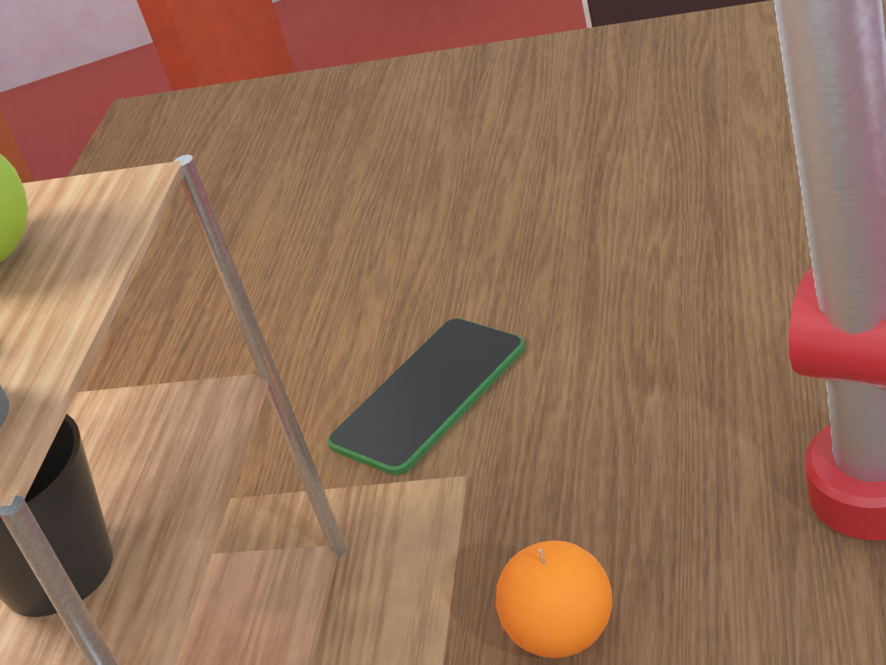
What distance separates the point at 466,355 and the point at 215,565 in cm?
24.3

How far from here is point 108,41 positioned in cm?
348.4

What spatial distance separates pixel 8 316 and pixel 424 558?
340 millimetres

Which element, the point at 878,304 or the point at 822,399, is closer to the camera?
the point at 878,304

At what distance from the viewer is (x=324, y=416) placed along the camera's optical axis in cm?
104.7

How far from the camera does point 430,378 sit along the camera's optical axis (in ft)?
3.41

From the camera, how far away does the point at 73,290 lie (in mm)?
674

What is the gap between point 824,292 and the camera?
0.75 m

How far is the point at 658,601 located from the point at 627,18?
3.179ft

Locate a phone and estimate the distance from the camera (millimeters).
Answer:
(425, 396), 1025 millimeters

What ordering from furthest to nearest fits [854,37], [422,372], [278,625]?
[422,372], [278,625], [854,37]

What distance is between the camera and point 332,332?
1.13 m

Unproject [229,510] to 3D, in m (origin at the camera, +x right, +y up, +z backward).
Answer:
(-0.148, -0.123, -0.986)

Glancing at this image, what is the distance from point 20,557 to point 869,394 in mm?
454

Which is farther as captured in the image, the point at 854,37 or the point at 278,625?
the point at 278,625

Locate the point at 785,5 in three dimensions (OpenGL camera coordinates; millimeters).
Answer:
(153, 146, -638)

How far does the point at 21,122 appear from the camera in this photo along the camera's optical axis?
3.32 metres

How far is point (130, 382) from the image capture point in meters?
1.14
